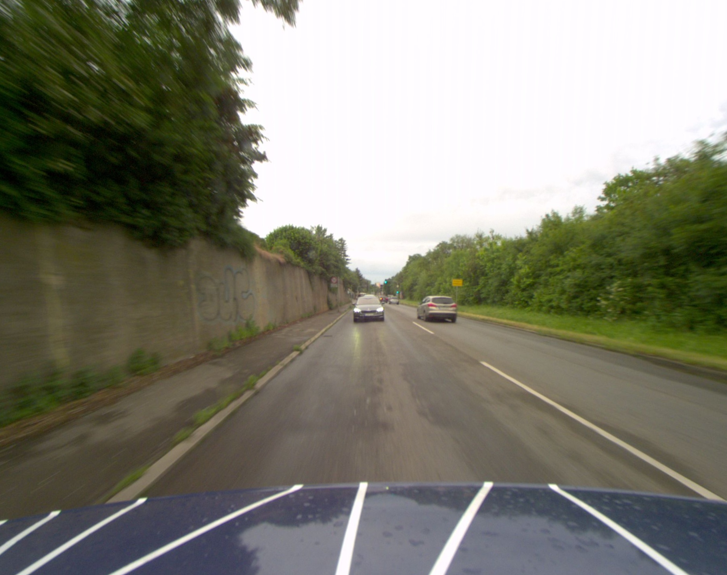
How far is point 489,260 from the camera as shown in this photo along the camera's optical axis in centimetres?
3190

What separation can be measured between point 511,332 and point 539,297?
787cm

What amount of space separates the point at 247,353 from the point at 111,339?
14.6ft

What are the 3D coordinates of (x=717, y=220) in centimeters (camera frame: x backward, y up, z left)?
(-1138, 203, -1087)

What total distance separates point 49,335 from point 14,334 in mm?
490

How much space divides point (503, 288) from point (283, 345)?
75.0 ft

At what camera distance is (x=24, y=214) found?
15.3 ft

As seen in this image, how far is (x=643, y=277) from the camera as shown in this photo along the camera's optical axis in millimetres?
15959

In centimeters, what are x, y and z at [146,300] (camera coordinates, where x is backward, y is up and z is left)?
(-700, -26, 411)

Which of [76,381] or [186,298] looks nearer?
[76,381]

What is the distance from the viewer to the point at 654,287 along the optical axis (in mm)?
14856

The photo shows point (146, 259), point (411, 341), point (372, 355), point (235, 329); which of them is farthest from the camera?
point (411, 341)

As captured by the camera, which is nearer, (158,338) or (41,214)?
(41,214)

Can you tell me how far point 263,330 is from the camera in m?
14.2

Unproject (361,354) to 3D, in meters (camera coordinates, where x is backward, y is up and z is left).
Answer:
(-10.30, -1.87, 0.04)

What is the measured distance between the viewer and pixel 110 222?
5994 mm

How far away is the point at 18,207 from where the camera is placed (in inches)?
172

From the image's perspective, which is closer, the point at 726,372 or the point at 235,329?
the point at 726,372

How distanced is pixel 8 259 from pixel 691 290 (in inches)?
724

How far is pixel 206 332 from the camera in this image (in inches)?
369

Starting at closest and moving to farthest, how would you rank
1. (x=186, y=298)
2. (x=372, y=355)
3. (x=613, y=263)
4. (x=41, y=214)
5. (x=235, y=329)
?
(x=41, y=214) < (x=186, y=298) < (x=372, y=355) < (x=235, y=329) < (x=613, y=263)

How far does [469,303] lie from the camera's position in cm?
3588

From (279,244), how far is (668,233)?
62.6ft
